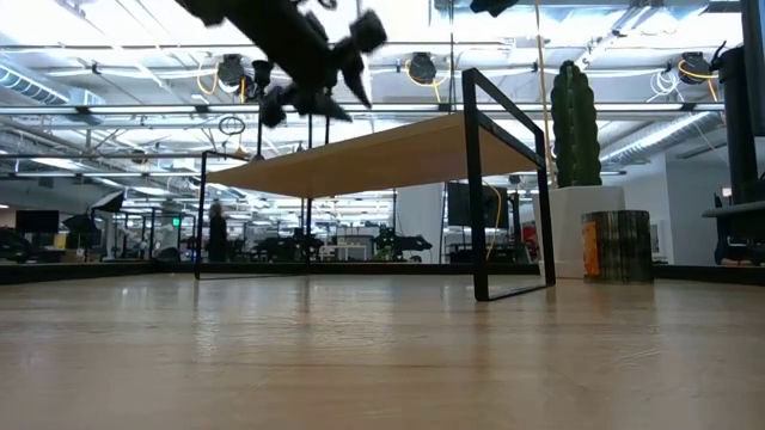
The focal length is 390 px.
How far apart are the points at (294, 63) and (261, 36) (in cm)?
4.3
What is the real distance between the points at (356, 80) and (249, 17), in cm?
13.2
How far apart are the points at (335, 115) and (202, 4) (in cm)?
18.7
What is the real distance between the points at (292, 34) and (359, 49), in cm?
7.2
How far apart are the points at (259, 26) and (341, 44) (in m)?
0.10
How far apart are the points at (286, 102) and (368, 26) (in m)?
0.14
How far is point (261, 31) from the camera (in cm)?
39.1
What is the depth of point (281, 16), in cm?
39.1
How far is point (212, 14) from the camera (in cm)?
36.4
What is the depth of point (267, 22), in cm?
38.5
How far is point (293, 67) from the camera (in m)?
0.43
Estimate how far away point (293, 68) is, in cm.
43.0
